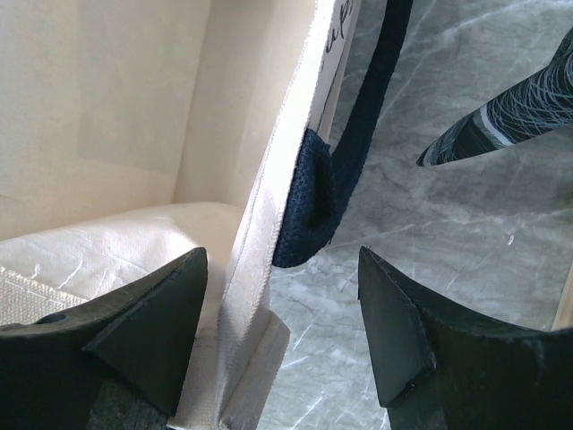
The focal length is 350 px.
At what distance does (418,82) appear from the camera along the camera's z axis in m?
0.311

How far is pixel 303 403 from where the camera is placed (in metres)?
0.329

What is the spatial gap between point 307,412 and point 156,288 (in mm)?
289

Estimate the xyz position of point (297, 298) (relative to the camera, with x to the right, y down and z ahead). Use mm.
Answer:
(4, 80, 328)

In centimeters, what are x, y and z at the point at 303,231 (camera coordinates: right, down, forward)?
(0.3, 0.5, 9.7)

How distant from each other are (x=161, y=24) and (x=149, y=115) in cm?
7.1

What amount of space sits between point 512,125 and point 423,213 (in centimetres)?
16.1

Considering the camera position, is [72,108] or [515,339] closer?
[515,339]

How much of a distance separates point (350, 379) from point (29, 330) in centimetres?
30.9

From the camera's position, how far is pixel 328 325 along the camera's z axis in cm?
32.5

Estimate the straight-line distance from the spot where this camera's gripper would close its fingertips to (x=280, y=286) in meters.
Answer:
0.188

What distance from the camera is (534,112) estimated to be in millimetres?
146

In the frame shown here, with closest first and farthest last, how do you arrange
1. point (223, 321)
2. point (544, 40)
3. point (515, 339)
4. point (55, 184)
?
1. point (515, 339)
2. point (223, 321)
3. point (55, 184)
4. point (544, 40)

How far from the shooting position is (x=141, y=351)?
8.6 cm

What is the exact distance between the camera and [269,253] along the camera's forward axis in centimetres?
9.8

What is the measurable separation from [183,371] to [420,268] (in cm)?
24.6

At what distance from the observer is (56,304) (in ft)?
0.411

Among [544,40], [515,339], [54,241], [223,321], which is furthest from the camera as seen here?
[544,40]

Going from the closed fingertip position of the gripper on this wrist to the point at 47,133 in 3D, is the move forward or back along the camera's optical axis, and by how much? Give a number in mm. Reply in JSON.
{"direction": "forward", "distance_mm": 38}

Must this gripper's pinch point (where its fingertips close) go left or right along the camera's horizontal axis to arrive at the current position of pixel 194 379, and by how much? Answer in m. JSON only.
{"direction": "left", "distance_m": 0.027}

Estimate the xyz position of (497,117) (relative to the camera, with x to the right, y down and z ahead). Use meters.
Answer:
(0.096, -0.045, 0.164)

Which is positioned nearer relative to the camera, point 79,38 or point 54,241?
point 54,241

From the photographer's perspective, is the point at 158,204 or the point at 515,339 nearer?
the point at 515,339

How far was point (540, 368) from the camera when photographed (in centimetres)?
4.3

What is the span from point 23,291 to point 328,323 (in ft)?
0.821

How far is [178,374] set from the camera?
11.2 centimetres

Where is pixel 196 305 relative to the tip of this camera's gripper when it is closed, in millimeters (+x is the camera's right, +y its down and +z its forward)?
(-31, 16, -17)
